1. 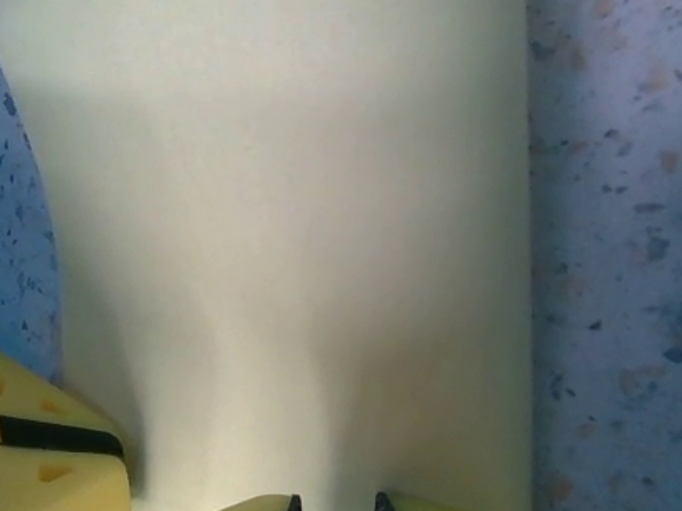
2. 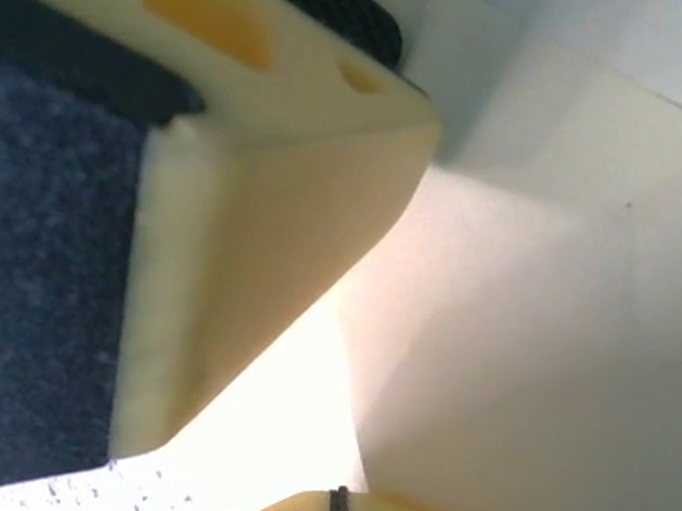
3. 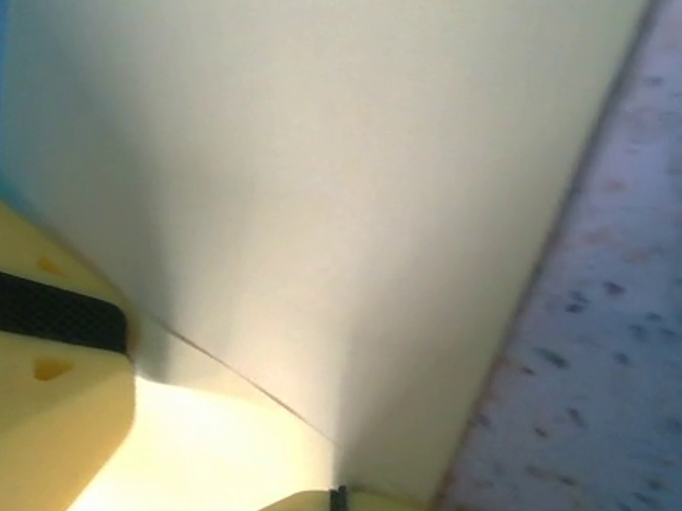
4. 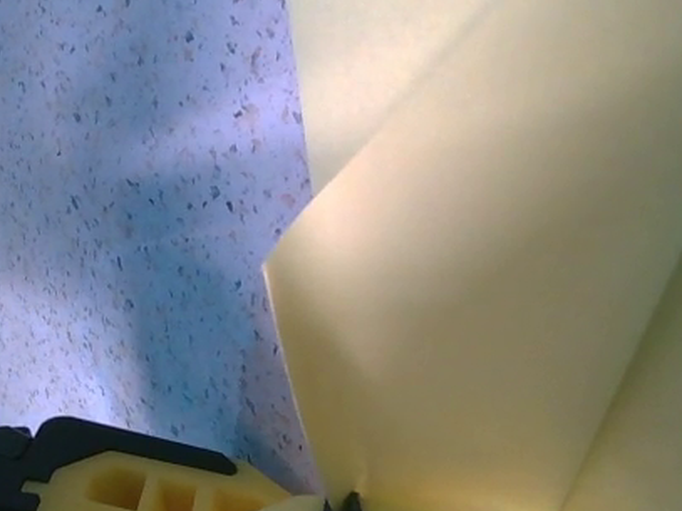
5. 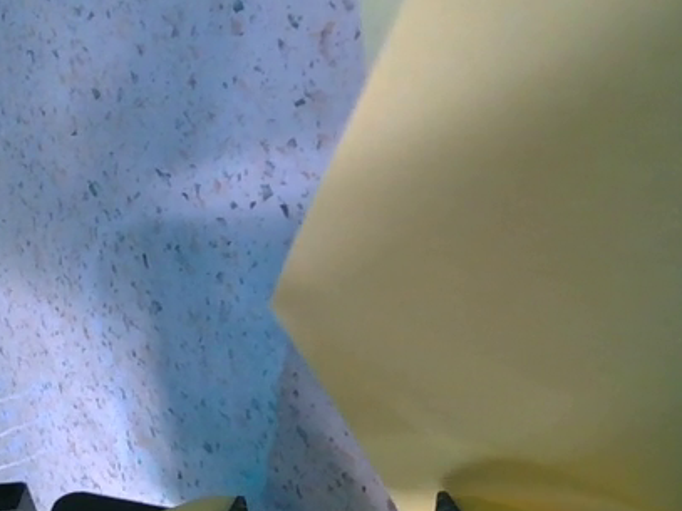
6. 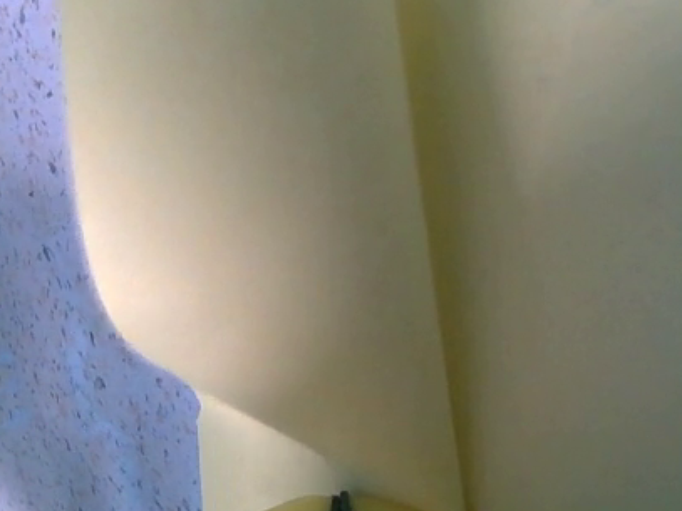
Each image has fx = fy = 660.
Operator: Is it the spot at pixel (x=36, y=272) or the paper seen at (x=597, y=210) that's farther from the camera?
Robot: spot at pixel (x=36, y=272)
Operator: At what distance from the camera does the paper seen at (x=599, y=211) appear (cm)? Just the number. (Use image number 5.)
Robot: 7.2
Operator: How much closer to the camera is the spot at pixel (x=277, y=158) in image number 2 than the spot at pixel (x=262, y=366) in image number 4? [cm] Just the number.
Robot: 9.9
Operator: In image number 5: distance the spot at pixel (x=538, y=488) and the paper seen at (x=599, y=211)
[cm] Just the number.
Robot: 3.7
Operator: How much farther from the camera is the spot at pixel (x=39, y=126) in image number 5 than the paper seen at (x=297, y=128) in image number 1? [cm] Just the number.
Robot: 10.0
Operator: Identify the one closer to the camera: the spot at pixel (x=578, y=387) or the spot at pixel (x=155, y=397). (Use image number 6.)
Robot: spot at pixel (x=578, y=387)
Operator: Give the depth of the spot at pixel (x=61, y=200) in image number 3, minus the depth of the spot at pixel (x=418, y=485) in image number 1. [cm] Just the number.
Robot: 2.5
